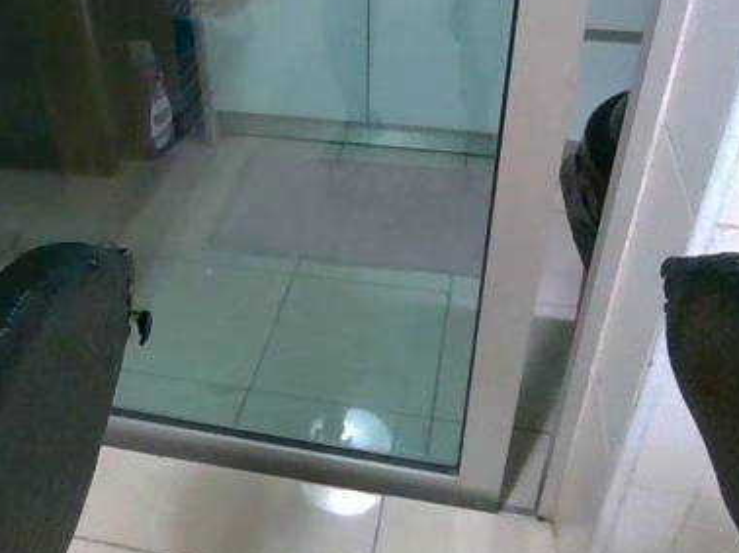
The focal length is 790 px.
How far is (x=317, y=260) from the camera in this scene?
860 millimetres

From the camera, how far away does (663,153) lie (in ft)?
1.908

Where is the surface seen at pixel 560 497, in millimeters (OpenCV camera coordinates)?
(211, 243, 917)

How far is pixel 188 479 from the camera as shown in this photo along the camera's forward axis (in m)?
0.996

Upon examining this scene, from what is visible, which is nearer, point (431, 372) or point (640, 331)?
point (640, 331)

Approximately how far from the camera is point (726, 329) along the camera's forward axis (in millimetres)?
89

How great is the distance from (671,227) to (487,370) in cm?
34.1

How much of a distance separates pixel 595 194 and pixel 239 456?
53.6 centimetres

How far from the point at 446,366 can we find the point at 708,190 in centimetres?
45.3

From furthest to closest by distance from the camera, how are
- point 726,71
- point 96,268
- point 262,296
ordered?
point 262,296 → point 726,71 → point 96,268

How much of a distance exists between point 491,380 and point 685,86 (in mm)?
410

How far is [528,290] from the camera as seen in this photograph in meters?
0.765

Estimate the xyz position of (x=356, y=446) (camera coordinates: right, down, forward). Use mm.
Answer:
(-16, 206, 996)

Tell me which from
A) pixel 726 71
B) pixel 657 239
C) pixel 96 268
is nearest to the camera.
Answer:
pixel 96 268

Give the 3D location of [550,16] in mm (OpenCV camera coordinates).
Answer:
(135, -194, 580)

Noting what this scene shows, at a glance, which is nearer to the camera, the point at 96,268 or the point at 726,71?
the point at 96,268

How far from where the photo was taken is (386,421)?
3.166 feet

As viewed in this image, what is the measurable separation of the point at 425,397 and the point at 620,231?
0.335 m

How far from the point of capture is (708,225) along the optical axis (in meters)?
0.494

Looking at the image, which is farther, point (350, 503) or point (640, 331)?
point (350, 503)

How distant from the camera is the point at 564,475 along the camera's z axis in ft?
2.946

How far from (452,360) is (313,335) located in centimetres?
15.9

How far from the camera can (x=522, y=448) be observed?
1.008 meters
